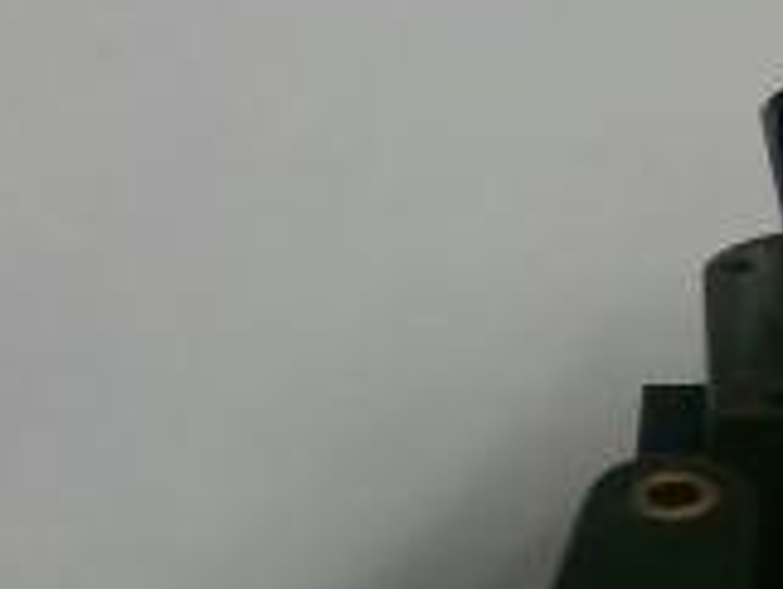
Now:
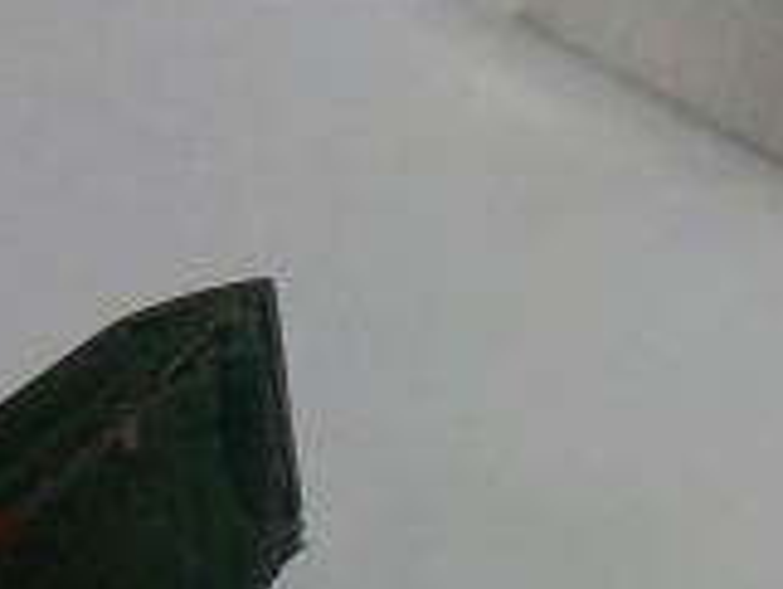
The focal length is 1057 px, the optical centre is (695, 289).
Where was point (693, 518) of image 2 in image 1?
out of view
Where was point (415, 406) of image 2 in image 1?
out of view
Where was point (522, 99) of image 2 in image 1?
out of view
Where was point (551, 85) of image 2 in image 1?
out of view
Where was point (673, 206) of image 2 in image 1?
out of view
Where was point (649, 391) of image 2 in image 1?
out of view
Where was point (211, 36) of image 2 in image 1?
out of view
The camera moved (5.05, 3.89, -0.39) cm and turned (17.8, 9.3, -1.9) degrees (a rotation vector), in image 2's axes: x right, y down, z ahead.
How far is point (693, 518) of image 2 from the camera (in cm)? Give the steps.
Same point in image 1: out of view, so can't triangulate
Estimated depth ≈ 24.3 cm
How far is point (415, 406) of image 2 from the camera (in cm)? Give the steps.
Same point in image 1: out of view, so can't triangulate
Estimated depth ≈ 24.8 cm
